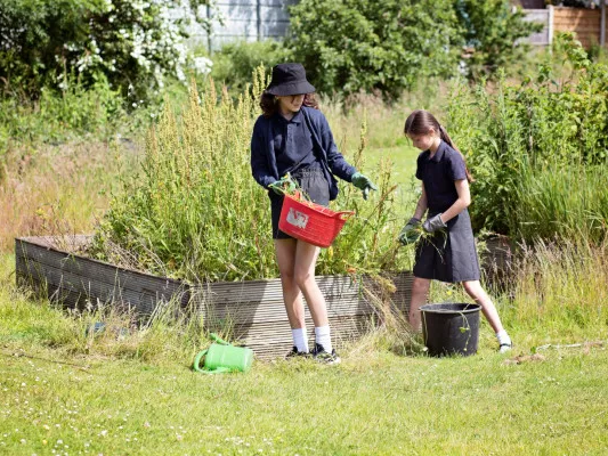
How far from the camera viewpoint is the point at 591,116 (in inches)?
634

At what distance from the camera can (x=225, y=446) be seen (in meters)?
8.71

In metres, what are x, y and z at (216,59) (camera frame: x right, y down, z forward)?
(-1.71, -3.27, 38.72)

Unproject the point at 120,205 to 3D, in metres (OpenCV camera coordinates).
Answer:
(-1.34, -0.16, 14.55)

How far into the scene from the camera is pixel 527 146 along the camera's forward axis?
52.6 feet

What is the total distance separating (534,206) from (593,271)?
45.6 inches

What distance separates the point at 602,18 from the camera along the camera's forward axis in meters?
49.8

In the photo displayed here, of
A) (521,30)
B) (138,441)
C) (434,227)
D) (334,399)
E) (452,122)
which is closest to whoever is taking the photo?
(138,441)

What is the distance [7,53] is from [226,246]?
13.7 meters

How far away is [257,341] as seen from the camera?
1243 centimetres

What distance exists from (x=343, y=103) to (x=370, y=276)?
1976 centimetres

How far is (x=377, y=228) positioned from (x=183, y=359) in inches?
81.9

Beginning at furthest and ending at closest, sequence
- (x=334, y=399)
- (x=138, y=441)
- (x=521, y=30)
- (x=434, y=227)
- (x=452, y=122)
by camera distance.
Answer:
(x=521, y=30) → (x=452, y=122) → (x=434, y=227) → (x=334, y=399) → (x=138, y=441)

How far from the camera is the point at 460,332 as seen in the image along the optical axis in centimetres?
1231

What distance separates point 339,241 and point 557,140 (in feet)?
10.4

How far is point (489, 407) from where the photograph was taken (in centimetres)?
1005

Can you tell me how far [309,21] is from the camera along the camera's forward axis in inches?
1369

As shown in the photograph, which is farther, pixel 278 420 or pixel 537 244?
pixel 537 244

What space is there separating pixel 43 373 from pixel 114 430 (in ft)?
6.18

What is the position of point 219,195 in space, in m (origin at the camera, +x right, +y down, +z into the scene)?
(-0.57, -0.22, 13.45)

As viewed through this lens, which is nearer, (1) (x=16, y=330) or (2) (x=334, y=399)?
(2) (x=334, y=399)

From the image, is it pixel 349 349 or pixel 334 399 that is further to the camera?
pixel 349 349

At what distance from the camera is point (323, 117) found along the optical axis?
12.1 m
